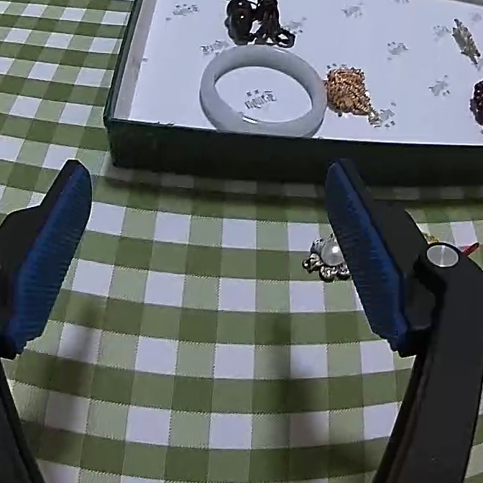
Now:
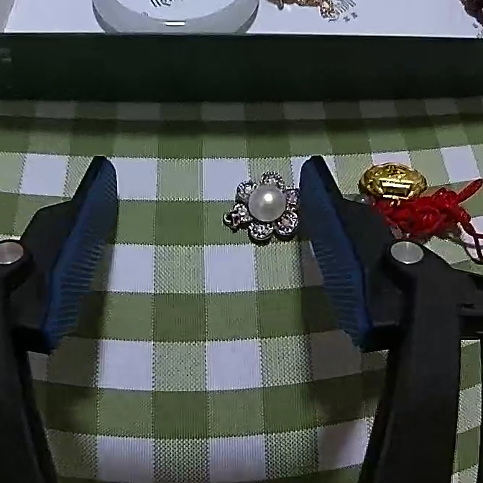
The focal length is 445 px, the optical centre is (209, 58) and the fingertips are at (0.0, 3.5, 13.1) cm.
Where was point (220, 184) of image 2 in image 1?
[300, 239]
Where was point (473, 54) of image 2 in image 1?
[478, 156]
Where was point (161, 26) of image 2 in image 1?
[257, 127]
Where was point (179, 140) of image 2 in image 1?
[271, 209]
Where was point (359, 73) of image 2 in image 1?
[395, 168]
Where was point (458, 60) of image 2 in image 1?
[466, 160]
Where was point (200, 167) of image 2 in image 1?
[286, 228]
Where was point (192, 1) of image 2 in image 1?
[275, 106]
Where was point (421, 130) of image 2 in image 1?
[437, 209]
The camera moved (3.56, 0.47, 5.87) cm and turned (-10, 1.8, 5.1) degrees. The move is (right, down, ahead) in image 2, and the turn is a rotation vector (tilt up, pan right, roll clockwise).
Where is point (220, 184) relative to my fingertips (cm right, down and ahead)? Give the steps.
In image 1: (300, 239)
Lens distortion: too large to triangulate
Estimated depth: about 13.3 cm
Right of the camera = (x - centre x) * depth / focal length = (220 - 209) * 13.3 / 445 = 0.3 cm
Down from the camera = (y - centre y) * depth / focal length = (184 - 58) * 13.3 / 445 = 3.8 cm
Offset = (right, down, depth) - fingertips = (0.3, 3.8, 13.3) - (0.0, 3.5, 13.1) = (0.3, 0.3, 0.2) cm
Would the fingertips close on that exact spot? yes
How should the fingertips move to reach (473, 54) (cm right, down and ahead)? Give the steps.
In image 1: (478, 156)
Lens distortion: too large to triangulate
Estimated depth: about 13.7 cm
Right of the camera: about 9.3 cm
Down from the camera: about -0.1 cm
Offset = (right, down, depth) - fingertips = (9.3, -0.1, 13.7) - (0.0, 3.5, 13.1) = (9.3, -3.6, 0.6) cm
Would the fingertips close on that exact spot? no
